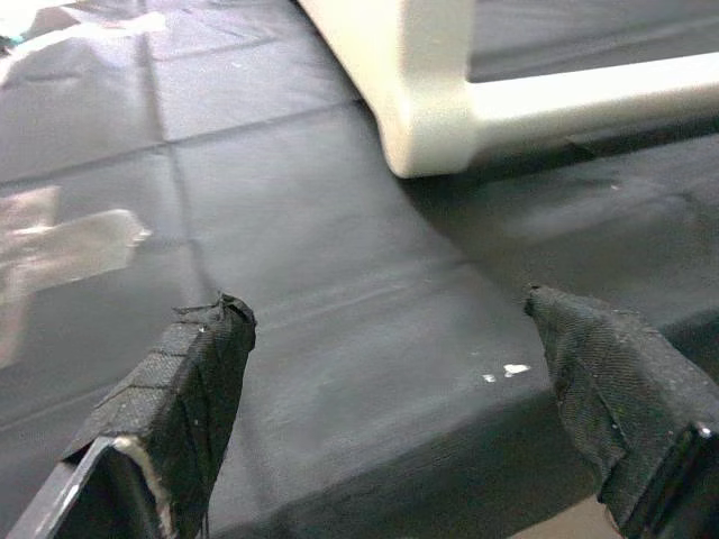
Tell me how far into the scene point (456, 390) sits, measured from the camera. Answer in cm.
The depth is 17.5 cm.
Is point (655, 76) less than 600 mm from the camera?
yep
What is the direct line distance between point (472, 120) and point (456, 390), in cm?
Best guess: 14.4 cm.
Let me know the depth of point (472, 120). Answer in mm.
Roughly 242 mm from the viewpoint.
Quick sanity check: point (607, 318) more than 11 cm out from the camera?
nope
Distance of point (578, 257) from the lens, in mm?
I'd say 220 mm.
